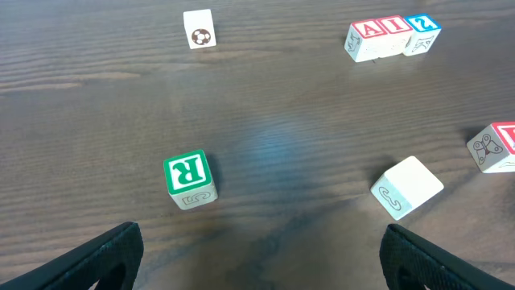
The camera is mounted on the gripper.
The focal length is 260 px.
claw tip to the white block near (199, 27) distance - 25.5 centimeters
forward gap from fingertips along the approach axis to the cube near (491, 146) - 11.4 centimeters
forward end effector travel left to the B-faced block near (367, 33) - 22.4 centimeters
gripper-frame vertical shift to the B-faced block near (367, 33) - 5.8 centimeters up
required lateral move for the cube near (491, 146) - Right
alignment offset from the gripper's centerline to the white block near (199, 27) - 6.6 centimeters left and 6.2 centimeters up
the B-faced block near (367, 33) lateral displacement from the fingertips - 11.2 centimeters right
